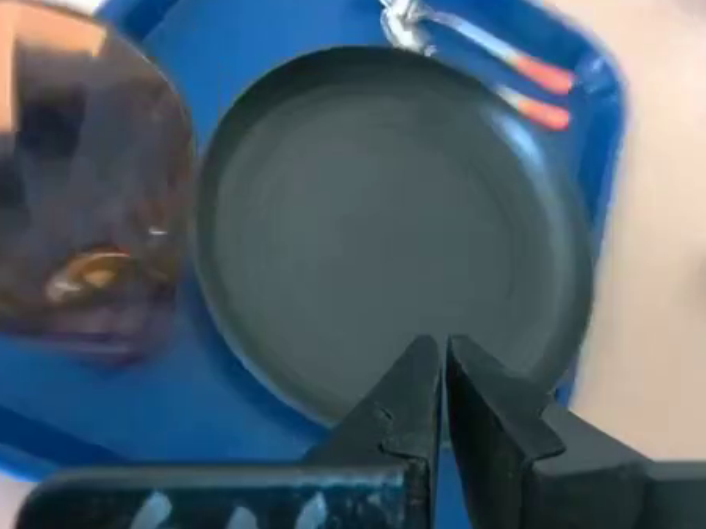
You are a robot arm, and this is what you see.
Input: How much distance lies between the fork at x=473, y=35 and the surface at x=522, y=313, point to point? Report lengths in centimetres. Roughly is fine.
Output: roughly 25 centimetres
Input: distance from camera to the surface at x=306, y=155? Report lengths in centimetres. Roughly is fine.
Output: roughly 34 centimetres
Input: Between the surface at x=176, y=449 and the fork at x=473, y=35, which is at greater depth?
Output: the fork at x=473, y=35
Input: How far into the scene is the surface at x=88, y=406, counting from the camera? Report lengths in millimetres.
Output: roughly 273 millimetres
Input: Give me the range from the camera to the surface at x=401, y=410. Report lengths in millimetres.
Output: roughly 69 millimetres
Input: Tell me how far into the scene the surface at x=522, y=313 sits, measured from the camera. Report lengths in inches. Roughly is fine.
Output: roughly 14 inches
